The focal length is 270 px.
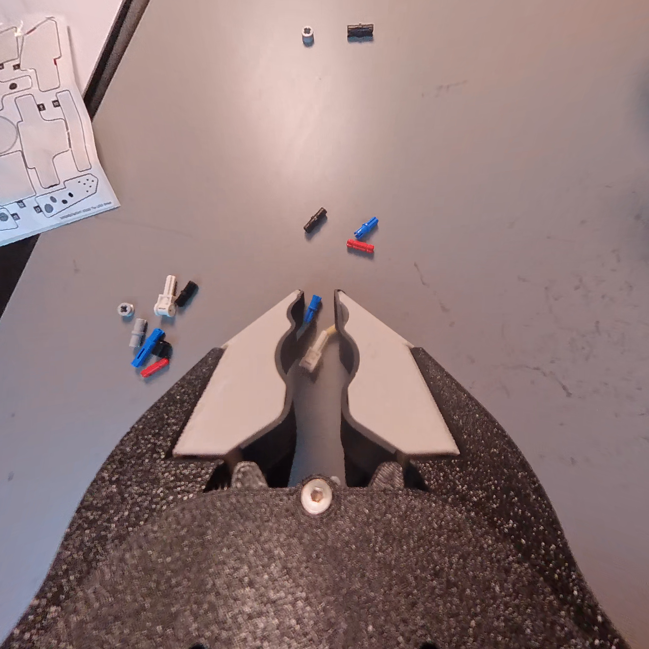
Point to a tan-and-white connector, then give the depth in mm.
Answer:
(316, 347), 148 mm

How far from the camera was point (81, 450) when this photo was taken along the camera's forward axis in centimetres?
15.1

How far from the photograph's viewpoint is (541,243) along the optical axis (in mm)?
152

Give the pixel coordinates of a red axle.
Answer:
(360, 245)

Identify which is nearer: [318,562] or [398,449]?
[318,562]

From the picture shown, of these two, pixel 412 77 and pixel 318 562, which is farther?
pixel 412 77

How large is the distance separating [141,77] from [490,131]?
0.724 feet

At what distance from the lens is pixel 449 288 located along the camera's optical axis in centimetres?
15.2

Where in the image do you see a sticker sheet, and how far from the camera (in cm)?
[38, 133], 16.0 cm

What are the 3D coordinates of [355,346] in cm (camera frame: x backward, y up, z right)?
(-9.8, -0.8, 1.1)

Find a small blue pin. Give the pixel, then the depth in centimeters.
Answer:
(312,307), 14.9 centimeters

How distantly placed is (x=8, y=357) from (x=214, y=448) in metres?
0.184

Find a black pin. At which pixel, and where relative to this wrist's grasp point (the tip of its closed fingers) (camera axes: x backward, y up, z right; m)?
(315, 219), offset (-0.002, 0.045, -0.005)

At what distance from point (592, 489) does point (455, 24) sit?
0.276 meters

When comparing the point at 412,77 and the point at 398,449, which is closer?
the point at 398,449

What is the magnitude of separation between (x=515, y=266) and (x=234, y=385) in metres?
0.159

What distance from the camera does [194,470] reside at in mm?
60

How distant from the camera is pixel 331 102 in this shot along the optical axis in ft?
0.549

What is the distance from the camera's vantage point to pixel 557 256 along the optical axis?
151 mm

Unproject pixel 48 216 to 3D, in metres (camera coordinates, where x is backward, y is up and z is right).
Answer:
(-0.163, 0.065, -0.165)

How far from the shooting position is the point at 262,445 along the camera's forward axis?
66 mm

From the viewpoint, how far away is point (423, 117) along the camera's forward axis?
0.164 metres
